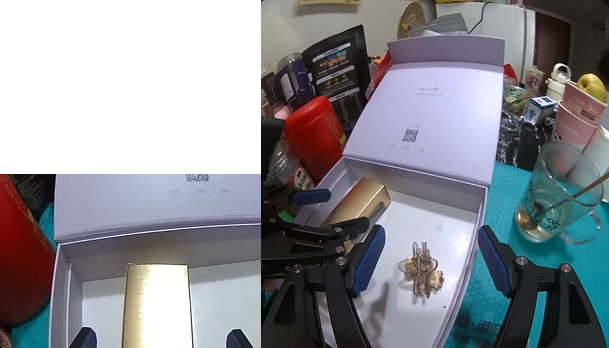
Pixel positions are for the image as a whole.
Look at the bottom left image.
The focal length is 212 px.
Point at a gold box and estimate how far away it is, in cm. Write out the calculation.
Position in the image: (157, 338)
Edges: (122, 337), (193, 337)
Size in the image = 193 - 122 = 71 px
Actual size: about 4.3 cm
Depth = focal length * actual size / size in the image = 212 * 4.3 / 71 = 12.8 cm
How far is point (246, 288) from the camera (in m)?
0.19
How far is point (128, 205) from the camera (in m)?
0.14
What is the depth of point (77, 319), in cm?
15.4
